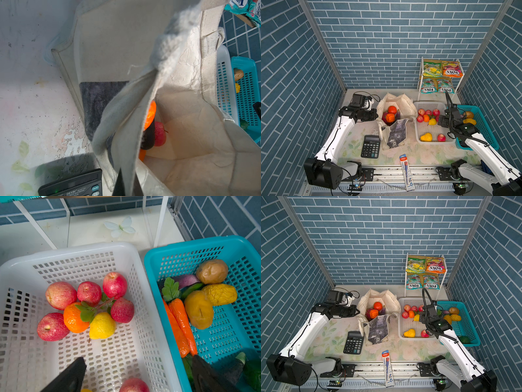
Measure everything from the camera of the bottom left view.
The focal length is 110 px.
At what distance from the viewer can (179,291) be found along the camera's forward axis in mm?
277

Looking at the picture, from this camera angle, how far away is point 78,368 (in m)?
0.078

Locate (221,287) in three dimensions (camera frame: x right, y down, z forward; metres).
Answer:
(0.229, -0.015, 0.264)

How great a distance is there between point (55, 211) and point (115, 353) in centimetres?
51.6

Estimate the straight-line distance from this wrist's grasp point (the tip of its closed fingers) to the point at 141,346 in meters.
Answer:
0.170

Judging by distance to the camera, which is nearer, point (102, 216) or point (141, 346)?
point (141, 346)

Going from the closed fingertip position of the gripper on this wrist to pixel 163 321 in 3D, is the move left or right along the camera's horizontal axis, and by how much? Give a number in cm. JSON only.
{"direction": "right", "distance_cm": 5.2}

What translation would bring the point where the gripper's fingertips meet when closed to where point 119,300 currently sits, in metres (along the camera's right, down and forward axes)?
(-0.029, -0.039, 0.152)

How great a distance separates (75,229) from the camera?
408 mm

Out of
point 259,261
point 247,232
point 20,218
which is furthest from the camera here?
point 20,218

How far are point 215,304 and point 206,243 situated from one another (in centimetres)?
14.2

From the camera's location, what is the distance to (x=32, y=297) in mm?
253

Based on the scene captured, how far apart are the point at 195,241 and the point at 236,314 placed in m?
0.213

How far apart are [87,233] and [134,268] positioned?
280mm

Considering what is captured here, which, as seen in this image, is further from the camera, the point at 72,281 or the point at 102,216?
the point at 102,216

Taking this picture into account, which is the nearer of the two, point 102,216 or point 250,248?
point 250,248

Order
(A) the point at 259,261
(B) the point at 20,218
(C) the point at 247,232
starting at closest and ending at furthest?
(A) the point at 259,261 → (C) the point at 247,232 → (B) the point at 20,218

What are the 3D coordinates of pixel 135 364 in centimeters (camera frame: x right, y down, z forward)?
(1.2, 15.1, 24.7)

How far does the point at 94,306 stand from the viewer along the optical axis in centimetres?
27.5

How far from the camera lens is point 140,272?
0.720ft

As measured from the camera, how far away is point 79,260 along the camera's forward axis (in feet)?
0.821

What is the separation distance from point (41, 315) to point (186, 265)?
371 millimetres

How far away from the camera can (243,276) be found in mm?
260

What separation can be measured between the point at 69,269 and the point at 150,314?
206mm

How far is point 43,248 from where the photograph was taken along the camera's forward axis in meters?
0.375

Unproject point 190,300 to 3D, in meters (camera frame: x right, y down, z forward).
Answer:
(0.146, 0.015, 0.256)

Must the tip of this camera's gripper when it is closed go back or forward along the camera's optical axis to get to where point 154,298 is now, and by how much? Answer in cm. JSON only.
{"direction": "forward", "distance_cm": 10.6}
